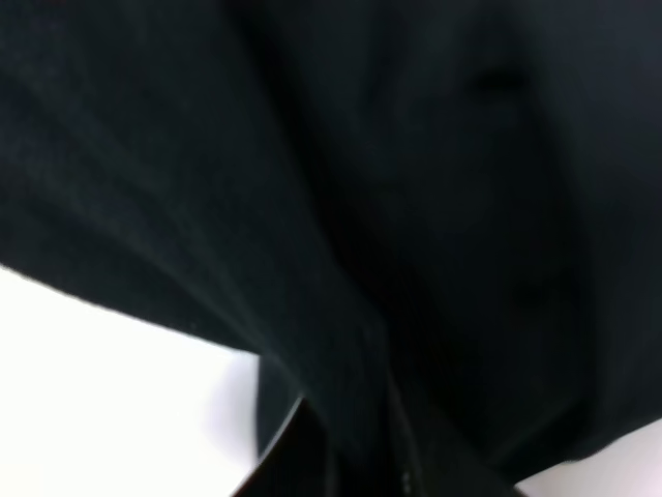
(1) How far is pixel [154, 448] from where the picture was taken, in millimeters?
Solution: 202 millimeters
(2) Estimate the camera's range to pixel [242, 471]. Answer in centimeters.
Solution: 20.8 centimeters
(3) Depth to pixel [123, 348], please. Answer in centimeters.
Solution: 19.8 centimeters
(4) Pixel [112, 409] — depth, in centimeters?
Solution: 19.8 centimeters
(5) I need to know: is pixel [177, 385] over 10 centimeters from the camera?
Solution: Yes
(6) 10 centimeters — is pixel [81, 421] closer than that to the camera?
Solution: No
